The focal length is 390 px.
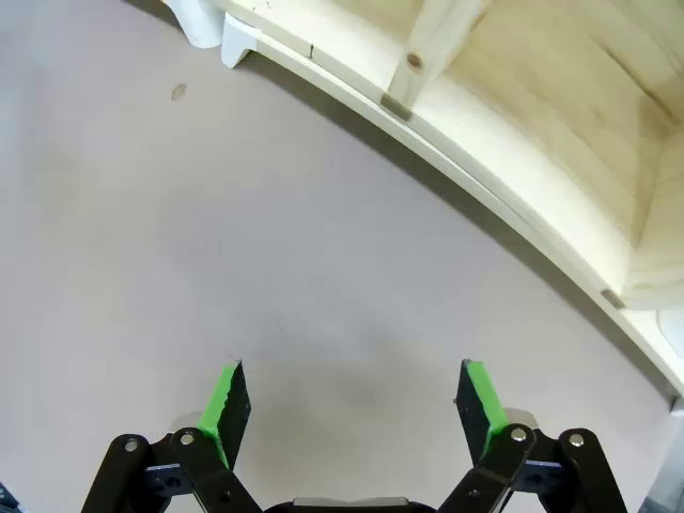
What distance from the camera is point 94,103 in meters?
0.25

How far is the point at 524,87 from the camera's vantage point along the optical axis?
0.719 feet

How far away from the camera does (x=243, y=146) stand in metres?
0.26

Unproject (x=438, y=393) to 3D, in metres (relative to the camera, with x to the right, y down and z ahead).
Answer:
(0.067, 0.089, 0.252)

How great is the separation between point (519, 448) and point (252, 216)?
0.21 metres

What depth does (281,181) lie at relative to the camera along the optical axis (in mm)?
260

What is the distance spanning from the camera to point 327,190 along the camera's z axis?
26.3cm

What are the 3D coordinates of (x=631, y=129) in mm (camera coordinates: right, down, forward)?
(228, -107, 230)

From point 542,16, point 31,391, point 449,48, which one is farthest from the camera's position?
point 542,16

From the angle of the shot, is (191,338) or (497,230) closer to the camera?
(191,338)

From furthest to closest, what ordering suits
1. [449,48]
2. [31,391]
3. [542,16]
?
[542,16] → [31,391] → [449,48]

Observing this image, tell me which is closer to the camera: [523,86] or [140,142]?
[523,86]

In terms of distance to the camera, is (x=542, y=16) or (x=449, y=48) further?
(x=542, y=16)

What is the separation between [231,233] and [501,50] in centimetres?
22.5

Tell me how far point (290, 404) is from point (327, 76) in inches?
8.24

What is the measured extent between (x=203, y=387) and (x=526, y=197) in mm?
234

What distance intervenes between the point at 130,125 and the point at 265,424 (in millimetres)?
240

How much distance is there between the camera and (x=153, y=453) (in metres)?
0.09

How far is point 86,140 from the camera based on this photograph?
24.5cm

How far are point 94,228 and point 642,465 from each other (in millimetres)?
535

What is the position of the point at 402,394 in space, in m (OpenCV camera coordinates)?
(0.040, 0.088, 0.249)

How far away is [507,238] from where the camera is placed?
27.5 centimetres

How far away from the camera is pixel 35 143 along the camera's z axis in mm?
238
